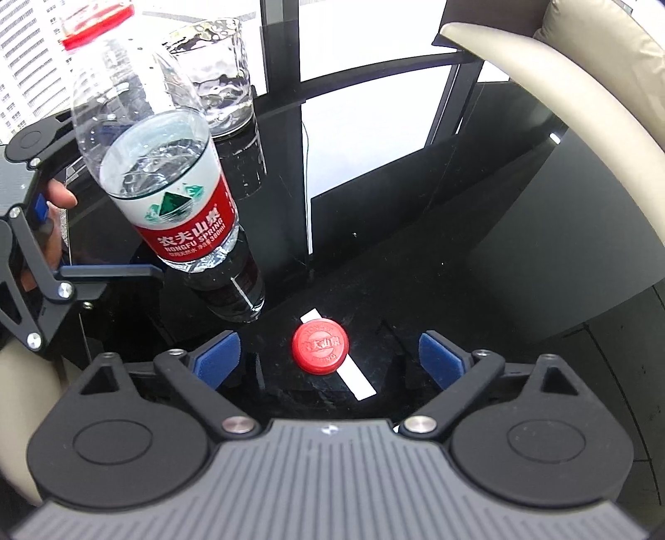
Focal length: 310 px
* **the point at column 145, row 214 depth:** 5 in
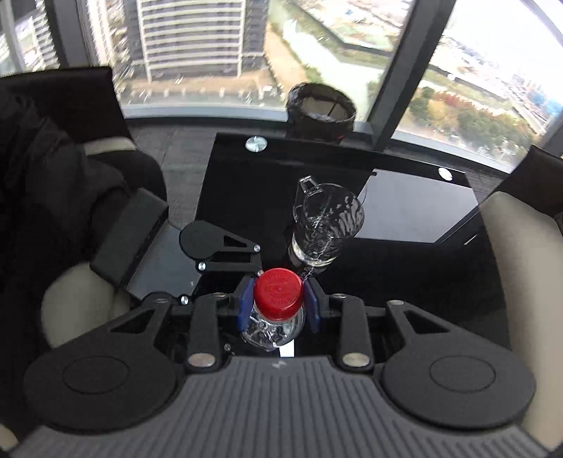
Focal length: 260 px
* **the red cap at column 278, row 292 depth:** 5 in
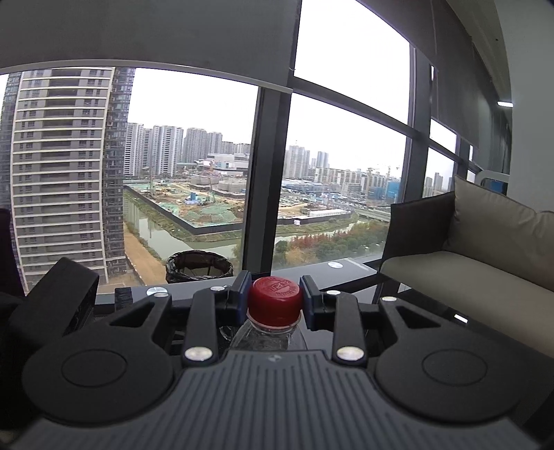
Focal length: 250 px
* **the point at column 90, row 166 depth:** 35 in
